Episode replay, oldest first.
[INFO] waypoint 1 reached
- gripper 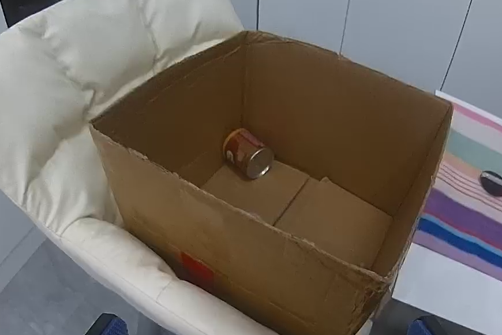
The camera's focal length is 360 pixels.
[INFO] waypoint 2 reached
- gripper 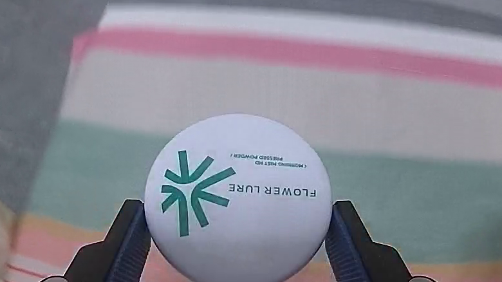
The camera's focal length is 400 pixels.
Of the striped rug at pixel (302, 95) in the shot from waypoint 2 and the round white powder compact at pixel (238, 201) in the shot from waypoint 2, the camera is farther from the striped rug.
